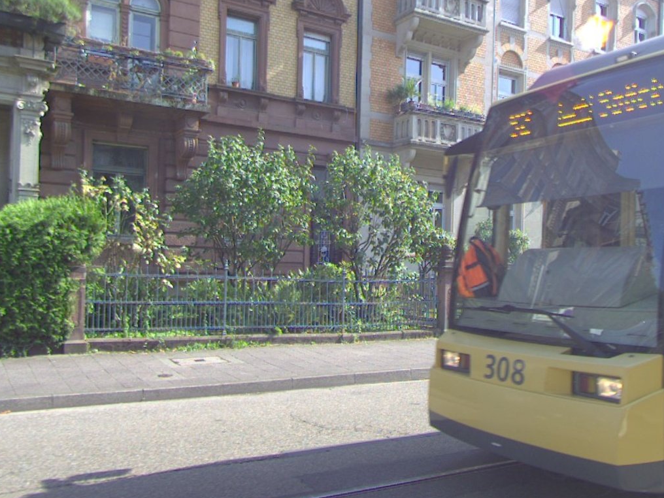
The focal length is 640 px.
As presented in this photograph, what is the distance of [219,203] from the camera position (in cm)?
1311

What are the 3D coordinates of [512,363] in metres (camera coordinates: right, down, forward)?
(1.42, 0.87, 5.06)

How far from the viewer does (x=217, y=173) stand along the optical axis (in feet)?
42.1

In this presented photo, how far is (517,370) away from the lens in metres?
4.93

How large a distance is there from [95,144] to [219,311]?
634 centimetres

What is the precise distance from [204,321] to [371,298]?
4783mm

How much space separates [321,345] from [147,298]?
3.13 m

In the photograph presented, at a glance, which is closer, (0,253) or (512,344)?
(512,344)

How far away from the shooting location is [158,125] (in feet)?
53.9

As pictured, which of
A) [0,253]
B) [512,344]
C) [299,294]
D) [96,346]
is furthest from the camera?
[299,294]

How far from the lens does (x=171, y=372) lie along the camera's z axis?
28.1 ft

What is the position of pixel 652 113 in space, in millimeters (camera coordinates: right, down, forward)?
(2350, -954, 4788)

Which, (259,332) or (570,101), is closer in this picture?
(570,101)

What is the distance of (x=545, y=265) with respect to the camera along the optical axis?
5.34 m

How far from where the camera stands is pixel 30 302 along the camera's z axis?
30.3ft

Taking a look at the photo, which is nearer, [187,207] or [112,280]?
[112,280]

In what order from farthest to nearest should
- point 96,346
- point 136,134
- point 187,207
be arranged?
1. point 136,134
2. point 187,207
3. point 96,346

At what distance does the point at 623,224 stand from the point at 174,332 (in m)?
7.55

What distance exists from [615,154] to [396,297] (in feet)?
30.1

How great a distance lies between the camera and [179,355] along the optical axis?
9.81m

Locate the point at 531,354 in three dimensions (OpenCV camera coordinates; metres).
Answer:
(1.45, 0.74, 4.69)

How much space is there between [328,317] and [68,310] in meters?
5.55

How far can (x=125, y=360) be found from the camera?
9.20 m
